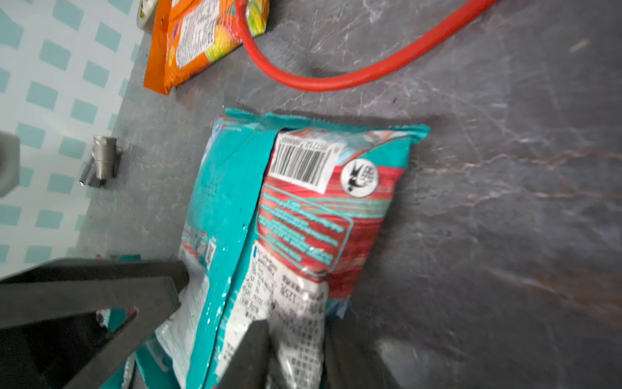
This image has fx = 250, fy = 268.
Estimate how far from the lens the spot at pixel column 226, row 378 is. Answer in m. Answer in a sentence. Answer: The spot at pixel column 226, row 378 has a depth from the camera of 0.064 metres.
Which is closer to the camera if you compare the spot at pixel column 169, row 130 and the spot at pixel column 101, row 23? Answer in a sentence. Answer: In the depth comparison of the spot at pixel column 169, row 130 and the spot at pixel column 101, row 23, the closer one is the spot at pixel column 169, row 130.
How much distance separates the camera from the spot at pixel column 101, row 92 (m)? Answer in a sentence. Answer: Looking through the camera, the spot at pixel column 101, row 92 is about 0.401 metres away.
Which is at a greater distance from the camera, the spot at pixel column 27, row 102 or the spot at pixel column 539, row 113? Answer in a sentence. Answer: Measured from the camera, the farther of the spot at pixel column 27, row 102 and the spot at pixel column 539, row 113 is the spot at pixel column 27, row 102.
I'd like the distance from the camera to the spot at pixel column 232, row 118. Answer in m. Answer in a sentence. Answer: Measured from the camera, the spot at pixel column 232, row 118 is 0.159 metres away.
